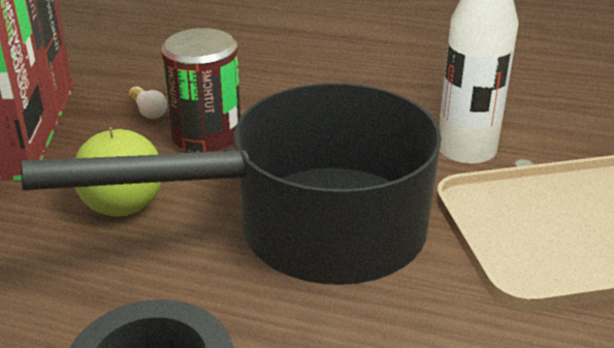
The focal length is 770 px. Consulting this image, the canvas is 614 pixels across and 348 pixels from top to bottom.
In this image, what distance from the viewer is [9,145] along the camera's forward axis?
28.34 inches

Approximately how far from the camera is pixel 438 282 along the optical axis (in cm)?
62.7

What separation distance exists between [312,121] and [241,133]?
0.301 ft

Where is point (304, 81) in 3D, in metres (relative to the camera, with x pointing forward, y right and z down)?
(0.913, -0.003, -0.110)

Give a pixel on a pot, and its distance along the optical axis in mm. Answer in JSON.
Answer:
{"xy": [311, 154], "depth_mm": 742}

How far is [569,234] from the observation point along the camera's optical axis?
67.3 cm

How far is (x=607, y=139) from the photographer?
805 mm

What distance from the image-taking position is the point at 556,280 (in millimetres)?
626

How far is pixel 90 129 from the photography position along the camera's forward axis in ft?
2.697

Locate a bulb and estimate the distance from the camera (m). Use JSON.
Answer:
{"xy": [149, 102], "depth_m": 0.819}

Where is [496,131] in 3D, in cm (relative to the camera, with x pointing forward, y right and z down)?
(76.0, 18.5, -4.1)

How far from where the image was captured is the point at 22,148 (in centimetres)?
72.2

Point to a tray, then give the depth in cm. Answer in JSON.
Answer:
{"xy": [580, 229], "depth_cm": 67.9}

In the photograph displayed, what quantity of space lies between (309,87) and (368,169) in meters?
0.104

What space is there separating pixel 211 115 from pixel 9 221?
213 mm

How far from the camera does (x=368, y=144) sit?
2.396 ft

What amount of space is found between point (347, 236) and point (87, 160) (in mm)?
205
